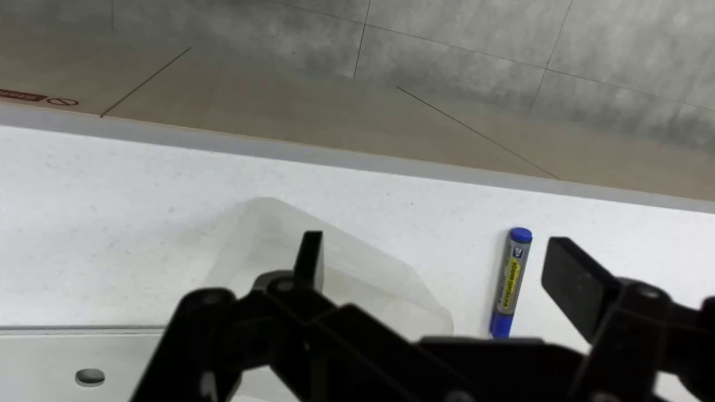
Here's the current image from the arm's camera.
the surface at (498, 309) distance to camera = 41 cm
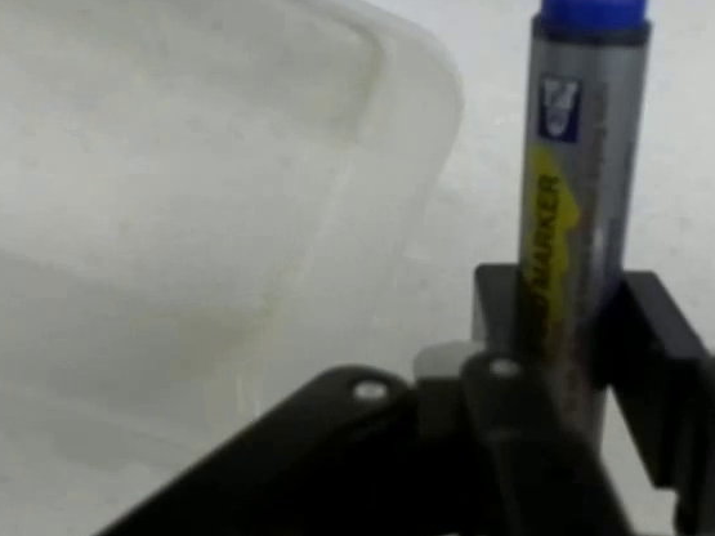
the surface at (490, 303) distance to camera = 15 cm
